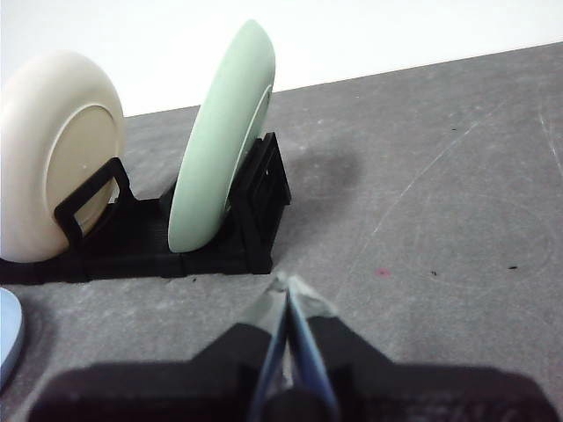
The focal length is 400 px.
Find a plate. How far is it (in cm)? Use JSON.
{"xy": [231, 114], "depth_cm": 24.8}
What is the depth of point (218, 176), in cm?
25.8
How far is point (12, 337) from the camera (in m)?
0.310
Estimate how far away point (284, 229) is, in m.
0.380
